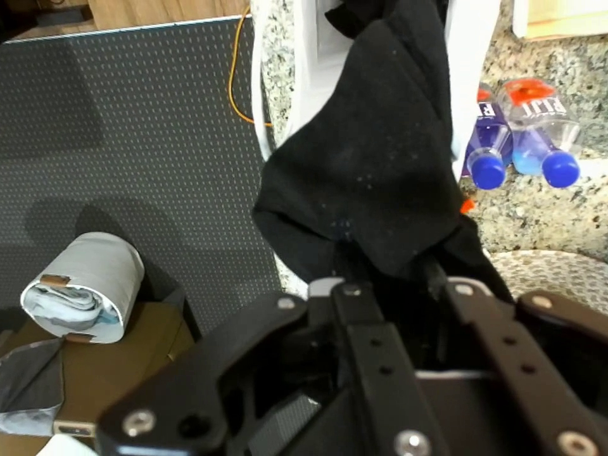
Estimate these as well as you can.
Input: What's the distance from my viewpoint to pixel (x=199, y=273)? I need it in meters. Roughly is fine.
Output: 2.1
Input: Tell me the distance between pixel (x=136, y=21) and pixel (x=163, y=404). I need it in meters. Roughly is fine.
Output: 1.6
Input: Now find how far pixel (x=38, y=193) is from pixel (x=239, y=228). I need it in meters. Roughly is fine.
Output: 0.9
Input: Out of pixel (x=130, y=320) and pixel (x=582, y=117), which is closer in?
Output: pixel (x=582, y=117)
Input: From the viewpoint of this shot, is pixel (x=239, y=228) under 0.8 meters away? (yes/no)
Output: no
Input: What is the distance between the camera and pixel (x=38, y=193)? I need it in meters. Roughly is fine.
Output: 1.9
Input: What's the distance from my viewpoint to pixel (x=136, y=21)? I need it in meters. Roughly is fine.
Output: 1.5
